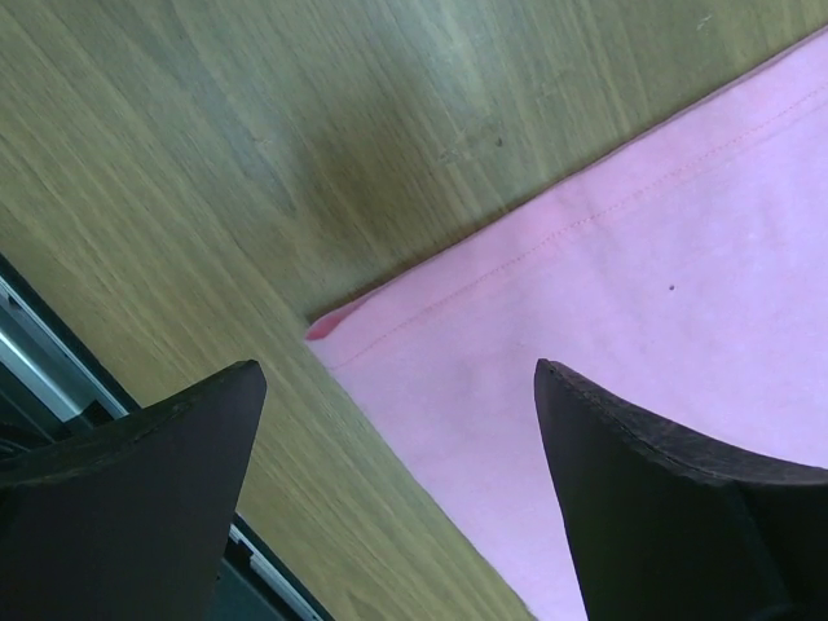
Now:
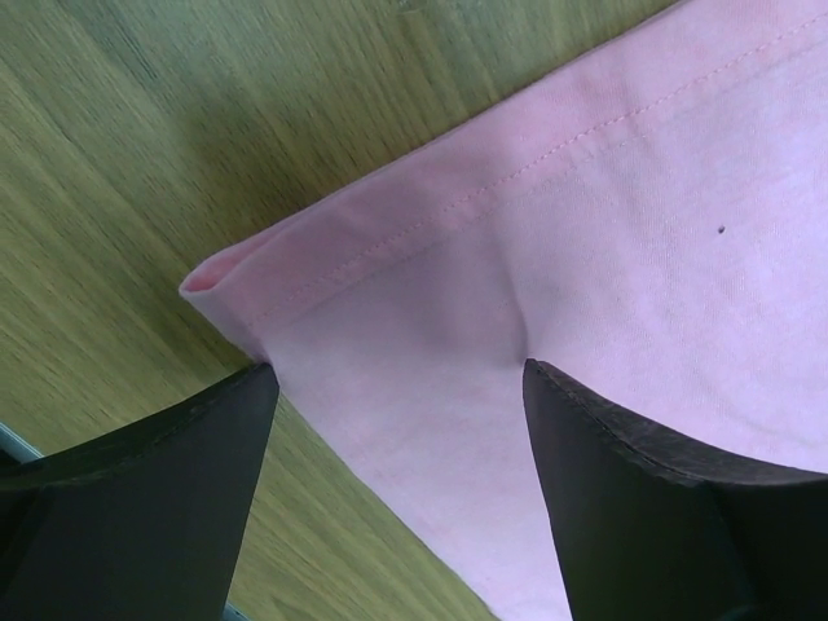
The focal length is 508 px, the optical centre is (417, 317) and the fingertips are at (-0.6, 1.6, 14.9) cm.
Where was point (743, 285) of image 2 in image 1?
[696, 326]
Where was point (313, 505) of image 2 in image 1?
[382, 507]
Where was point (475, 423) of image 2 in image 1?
[504, 437]
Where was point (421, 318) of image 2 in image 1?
[461, 357]
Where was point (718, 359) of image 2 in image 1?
[688, 382]
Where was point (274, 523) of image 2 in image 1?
[352, 523]
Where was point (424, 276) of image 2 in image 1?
[464, 326]
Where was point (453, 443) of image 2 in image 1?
[488, 453]
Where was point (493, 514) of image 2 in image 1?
[524, 516]
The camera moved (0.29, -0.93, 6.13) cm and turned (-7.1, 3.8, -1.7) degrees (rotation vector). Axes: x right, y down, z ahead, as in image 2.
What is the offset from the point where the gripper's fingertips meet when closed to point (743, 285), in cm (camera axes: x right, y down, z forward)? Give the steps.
Same point in image 1: (696, 326)
Lens distortion: small
Corrected for the turn = (696, 326) rotated by (7.1, -3.8, 1.7) degrees = (655, 271)
Shift in x = 655 - 743 = -88 px
Pixels from centre = 655 - 417 = 238 px
Depth = (focal length * move right - pixels from centre * move ahead) / shift = (508 * 0.29 - 238 * 6.13) / (-88) = (147.32 - 1458.94) / (-88) = -1311.62 / (-88) = 14.9 cm
Right of the camera ≈ 9.7 cm
Down from the camera ≈ -1.0 cm
From the fingertips = (right, down, depth) - fingertips = (9.7, -1.0, 14.9) - (-0.6, 1.6, 14.9) = (10.3, -2.6, 0.0) cm
Between the fingers? no
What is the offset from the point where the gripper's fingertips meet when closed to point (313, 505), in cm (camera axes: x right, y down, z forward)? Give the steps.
Same point in image 1: (382, 507)
Lens distortion: small
Corrected for the turn = (382, 507) rotated by (7.1, -3.8, 1.7) degrees = (345, 438)
Shift in y = 438 - 505 = -67 px
Pixels from centre = 438 - 317 = 121 px
Depth = (focal length * move down - pixels from centre * move ahead) / shift = (508 * (-0.93) - 121 * 6.13) / (-67) = (-472.44 - 741.73) / (-67) = -1214.17 / (-67) = 18.1 cm
Right of the camera = (x - centre x) * depth / focal length = (313 - 417) * 18.1 / 508 = -3.7 cm
Down from the camera = (y - centre y) * depth / focal length = (505 - 317) * 18.1 / 508 = 6.7 cm
From the fingertips = (right, down, depth) - fingertips = (-3.7, 6.7, 18.1) - (-0.6, 1.6, 14.9) = (-3.1, 5.1, 3.2) cm
Between the fingers? no
